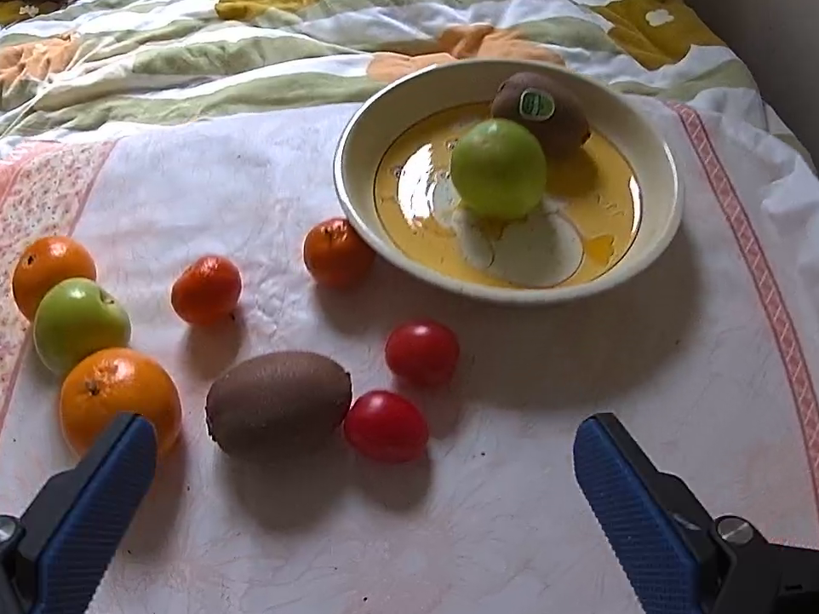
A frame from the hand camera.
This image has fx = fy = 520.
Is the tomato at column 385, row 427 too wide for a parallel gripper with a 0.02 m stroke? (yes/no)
Yes
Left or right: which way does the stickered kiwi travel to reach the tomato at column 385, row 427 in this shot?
Left
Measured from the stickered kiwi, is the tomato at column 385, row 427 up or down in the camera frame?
Down
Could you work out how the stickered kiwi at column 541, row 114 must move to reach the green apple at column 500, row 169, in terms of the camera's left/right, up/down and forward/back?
0.035 m to the left, then 0.041 m down, then 0.030 m back
